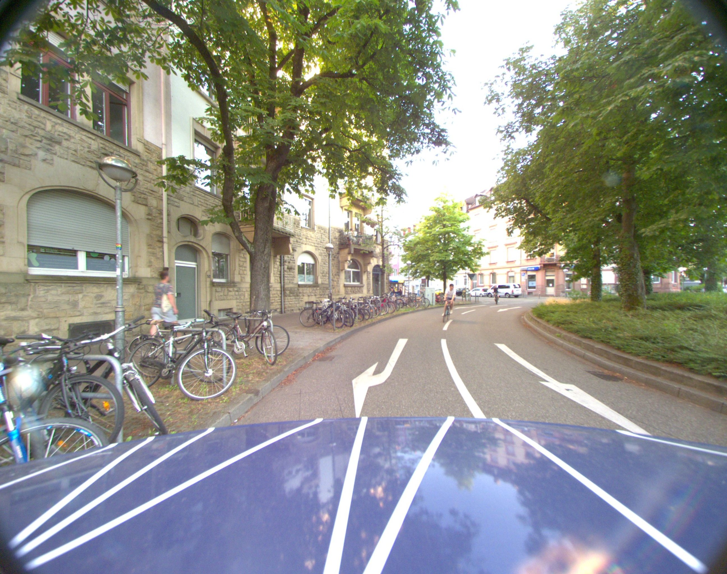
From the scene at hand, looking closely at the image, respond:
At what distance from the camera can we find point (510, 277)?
40692mm

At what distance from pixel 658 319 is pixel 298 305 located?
14.8m

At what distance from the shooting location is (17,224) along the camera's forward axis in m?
5.11

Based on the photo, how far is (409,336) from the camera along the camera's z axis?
890 cm

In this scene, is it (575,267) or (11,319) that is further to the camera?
(575,267)

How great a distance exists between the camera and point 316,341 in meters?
7.66

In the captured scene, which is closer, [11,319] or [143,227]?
[11,319]

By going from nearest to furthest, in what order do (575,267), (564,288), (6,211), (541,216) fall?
(6,211), (541,216), (575,267), (564,288)

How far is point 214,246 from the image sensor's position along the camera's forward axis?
1032 centimetres

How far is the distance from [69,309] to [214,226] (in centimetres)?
371

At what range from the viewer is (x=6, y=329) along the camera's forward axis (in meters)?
4.89

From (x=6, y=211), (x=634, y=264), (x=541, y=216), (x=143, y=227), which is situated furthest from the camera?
(x=541, y=216)

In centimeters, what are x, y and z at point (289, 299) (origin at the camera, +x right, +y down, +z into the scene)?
(-423, 55, 1425)

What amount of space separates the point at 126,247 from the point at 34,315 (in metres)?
2.54

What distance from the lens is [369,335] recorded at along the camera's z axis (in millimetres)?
9347

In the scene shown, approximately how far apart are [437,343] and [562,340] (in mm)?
3429

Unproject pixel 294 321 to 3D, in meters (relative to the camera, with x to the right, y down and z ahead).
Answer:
(-3.29, 1.46, 11.89)

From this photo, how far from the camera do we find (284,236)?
12.8m

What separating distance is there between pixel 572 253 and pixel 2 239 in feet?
76.2

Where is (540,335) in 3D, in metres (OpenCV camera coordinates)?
(5.96, 1.54, 8.70)

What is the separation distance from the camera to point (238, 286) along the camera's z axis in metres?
11.2

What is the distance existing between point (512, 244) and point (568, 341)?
37990 millimetres

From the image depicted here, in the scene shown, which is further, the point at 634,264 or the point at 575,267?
the point at 575,267
